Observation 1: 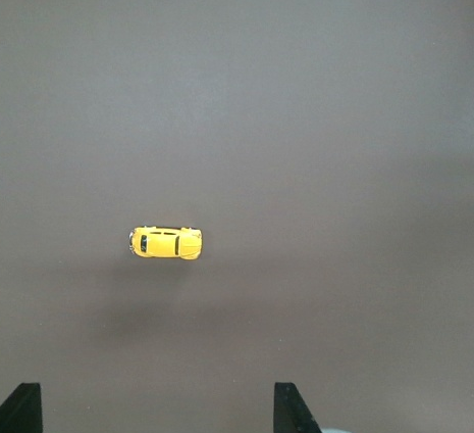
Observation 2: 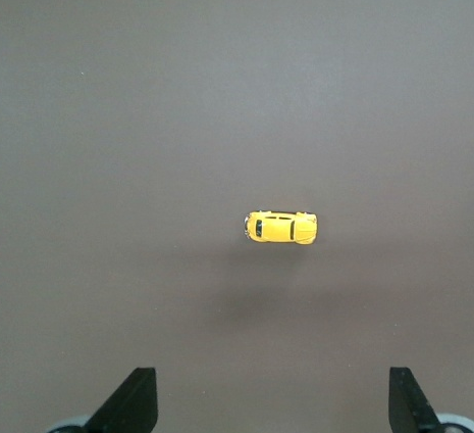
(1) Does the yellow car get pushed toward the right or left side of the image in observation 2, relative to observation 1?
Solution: right
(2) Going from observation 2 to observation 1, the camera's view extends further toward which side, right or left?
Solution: right
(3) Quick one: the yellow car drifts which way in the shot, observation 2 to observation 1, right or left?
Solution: left
